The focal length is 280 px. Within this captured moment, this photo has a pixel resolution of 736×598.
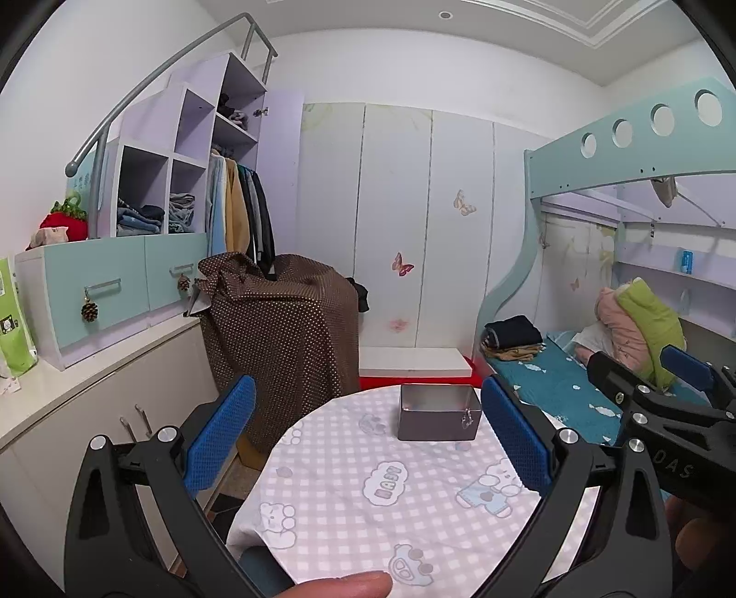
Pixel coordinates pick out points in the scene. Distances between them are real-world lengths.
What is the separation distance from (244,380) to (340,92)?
180.2 cm

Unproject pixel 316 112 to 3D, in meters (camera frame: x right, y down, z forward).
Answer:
(-0.313, -1.091, 1.408)

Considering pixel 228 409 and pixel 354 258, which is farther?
pixel 354 258

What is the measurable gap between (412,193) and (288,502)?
1526 mm

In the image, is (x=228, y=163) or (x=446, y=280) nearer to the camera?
(x=228, y=163)

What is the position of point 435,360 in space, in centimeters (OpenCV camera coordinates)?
(36.6, 35.6, 150.1)

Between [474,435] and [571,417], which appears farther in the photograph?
[571,417]

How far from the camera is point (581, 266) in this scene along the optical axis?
153.4cm

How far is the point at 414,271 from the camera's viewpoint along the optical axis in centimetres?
160.0

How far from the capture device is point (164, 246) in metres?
0.750

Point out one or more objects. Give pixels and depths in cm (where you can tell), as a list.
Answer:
- counter (83, 382)
- grey metal box (439, 417): 43.2 cm
- round table (349, 496): 31.9 cm
- brown dotted cloth (285, 331): 87.8 cm

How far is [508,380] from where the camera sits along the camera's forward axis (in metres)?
1.176

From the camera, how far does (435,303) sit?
1633mm

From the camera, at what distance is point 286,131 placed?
1375 millimetres

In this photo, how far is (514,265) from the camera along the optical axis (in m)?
1.565

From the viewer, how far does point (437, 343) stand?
168.1 cm

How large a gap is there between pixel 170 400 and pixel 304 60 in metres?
1.961

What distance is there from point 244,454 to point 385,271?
121.1 cm
